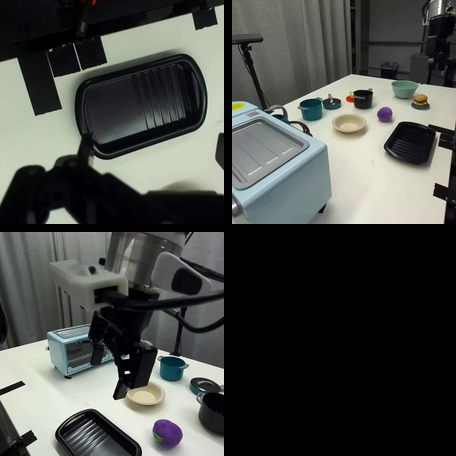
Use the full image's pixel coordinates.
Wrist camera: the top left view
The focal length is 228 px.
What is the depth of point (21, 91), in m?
0.408
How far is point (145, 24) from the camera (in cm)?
44.2
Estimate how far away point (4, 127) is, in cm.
41.0
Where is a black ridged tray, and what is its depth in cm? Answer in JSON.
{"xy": [140, 105], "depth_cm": 45.0}
